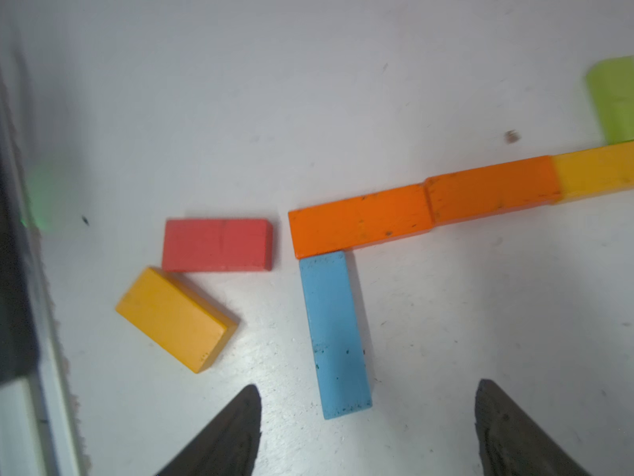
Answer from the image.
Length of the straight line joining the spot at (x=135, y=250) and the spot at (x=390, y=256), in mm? 164 millimeters.
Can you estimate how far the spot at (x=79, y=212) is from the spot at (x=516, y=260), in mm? 288 millimeters.
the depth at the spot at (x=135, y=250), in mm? 184 millimeters.
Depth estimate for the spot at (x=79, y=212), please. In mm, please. 192 millimeters.
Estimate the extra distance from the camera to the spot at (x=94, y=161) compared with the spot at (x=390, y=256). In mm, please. 28 millimeters.
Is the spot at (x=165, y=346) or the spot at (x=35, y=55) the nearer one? The spot at (x=165, y=346).
